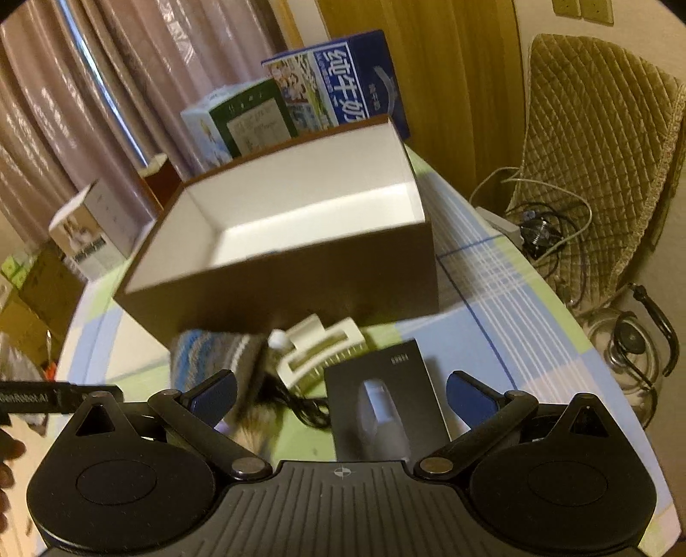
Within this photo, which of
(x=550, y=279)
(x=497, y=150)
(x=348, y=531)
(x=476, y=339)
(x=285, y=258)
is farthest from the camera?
(x=497, y=150)

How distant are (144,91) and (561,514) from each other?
162.5 cm

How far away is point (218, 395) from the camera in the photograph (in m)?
0.105

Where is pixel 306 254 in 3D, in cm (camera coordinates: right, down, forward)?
(-2.9, -1.8, 24.9)

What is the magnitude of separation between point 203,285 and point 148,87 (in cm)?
136.4

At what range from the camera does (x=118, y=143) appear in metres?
1.132

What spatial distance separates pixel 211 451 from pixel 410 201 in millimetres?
421

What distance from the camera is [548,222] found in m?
0.725

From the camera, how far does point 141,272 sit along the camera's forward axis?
1.137 ft

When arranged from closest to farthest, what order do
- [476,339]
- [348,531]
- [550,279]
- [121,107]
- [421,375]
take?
[348,531]
[421,375]
[476,339]
[550,279]
[121,107]

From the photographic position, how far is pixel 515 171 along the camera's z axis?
0.850 metres

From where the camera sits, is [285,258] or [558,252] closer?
[285,258]

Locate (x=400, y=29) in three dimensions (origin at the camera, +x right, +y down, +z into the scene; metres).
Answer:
(0.123, -0.543, 0.533)

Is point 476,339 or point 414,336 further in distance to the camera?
point 414,336

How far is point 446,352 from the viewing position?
0.908 feet

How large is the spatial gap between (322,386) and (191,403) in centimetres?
21.4

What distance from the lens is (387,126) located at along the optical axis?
39.9 cm

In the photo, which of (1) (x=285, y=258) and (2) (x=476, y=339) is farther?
(2) (x=476, y=339)

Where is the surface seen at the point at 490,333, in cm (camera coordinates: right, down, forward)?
(13.7, 5.0, 27.4)

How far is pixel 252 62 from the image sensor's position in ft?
3.784

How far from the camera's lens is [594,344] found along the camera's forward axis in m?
0.356

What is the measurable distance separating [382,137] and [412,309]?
0.250 m

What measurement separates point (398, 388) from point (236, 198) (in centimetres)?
39.6
